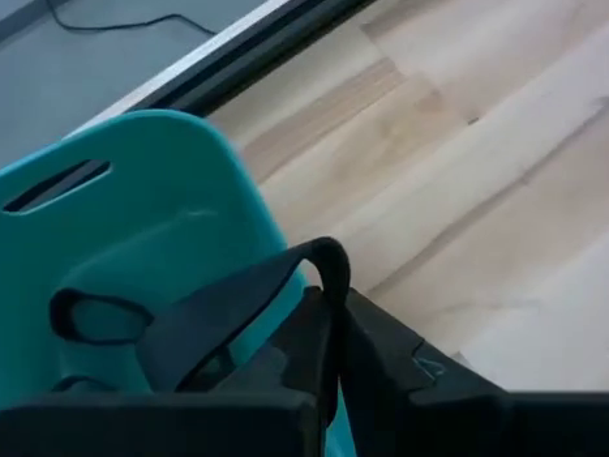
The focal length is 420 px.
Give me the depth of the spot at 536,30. 9.8 inches
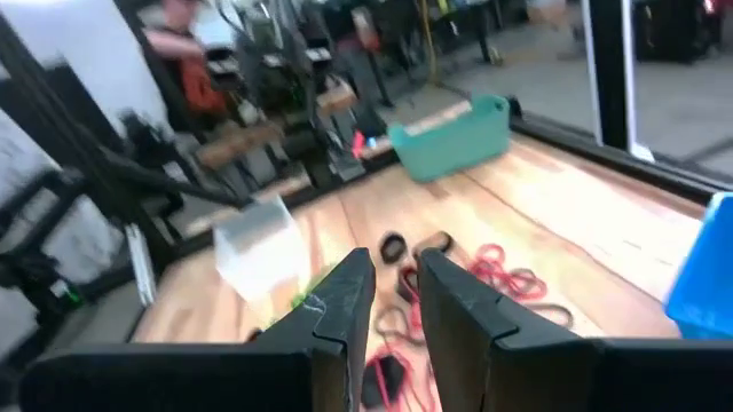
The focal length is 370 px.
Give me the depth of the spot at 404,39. 166.3 inches
